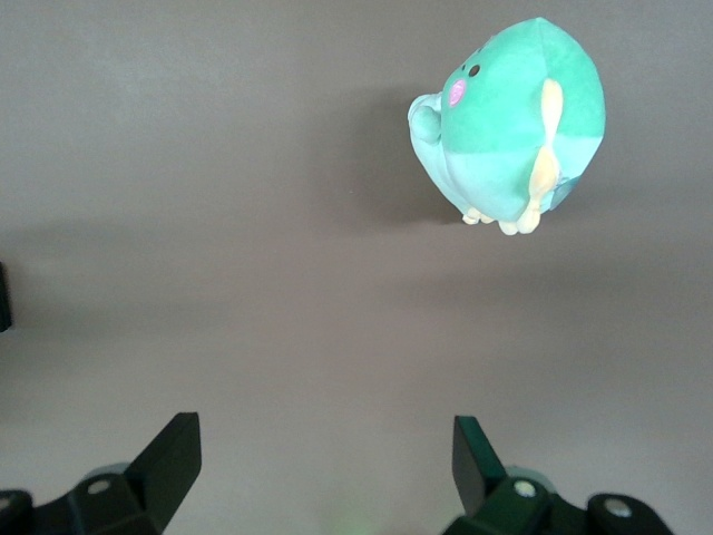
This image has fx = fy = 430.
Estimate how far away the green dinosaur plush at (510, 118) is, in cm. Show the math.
Physical size: about 10.9 cm
Edge pixels: (464, 61), (570, 192)
Size in pixels = sqrt((570 - 464)^2 + (192 - 61)^2) = 169 px
Depth = focal length * physical size / size in pixels = 430 * 10.9 / 169 = 27.7 cm
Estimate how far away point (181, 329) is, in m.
0.491
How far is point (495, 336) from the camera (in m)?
0.493
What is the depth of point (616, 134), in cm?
42.5
